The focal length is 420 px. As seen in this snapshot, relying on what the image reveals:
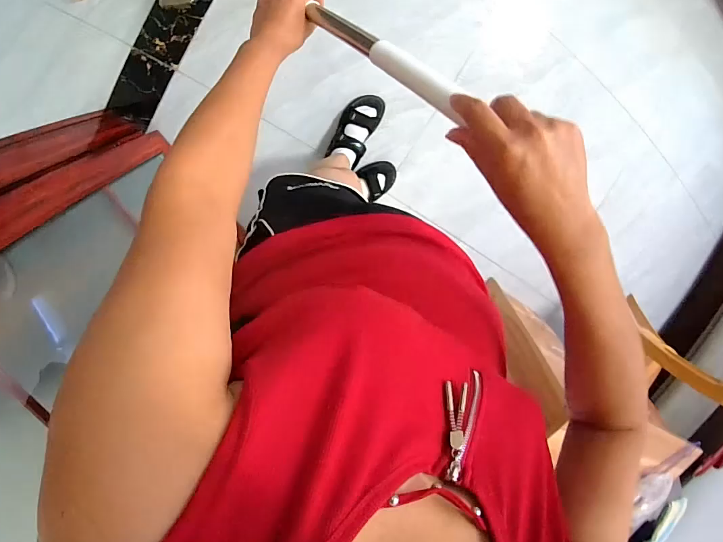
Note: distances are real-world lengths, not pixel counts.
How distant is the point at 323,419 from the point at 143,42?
1.338 m

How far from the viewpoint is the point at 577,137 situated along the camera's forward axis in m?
0.261

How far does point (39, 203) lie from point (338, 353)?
0.715 metres

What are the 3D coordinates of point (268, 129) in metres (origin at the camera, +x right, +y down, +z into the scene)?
(-0.283, -0.439, 1.213)

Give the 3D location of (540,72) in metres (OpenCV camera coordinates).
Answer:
(0.627, -0.618, 1.179)

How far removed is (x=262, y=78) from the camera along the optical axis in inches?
15.34

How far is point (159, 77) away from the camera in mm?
1104

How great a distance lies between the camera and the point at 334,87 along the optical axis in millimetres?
1219

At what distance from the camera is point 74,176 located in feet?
2.470

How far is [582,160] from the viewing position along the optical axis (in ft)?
0.872

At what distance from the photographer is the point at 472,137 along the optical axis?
11.36 inches

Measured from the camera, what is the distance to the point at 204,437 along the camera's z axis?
16.8cm

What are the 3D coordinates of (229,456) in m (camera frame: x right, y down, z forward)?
(-0.055, 0.086, 0.167)

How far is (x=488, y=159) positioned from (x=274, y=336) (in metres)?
0.193

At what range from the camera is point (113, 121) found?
3.669 feet
